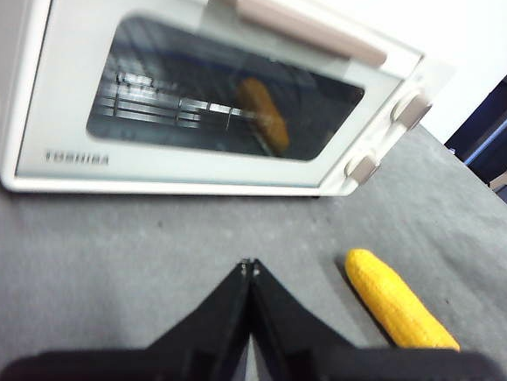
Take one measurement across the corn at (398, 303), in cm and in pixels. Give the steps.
Actual size: about 4.5 cm
Edges: (377, 324), (412, 292)
Size in the image = sqrt((412 - 377)^2 + (324 - 292)^2) = 47 px
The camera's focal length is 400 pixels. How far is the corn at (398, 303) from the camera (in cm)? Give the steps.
Depth = focal length * actual size / size in the image = 400 * 4.5 / 47 = 38.3 cm
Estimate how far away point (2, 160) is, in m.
0.247
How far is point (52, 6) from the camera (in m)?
0.191
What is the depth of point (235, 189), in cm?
37.0
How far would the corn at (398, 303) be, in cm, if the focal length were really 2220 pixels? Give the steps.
Depth = focal length * actual size / size in the image = 2220 * 4.5 / 47 = 212.6 cm
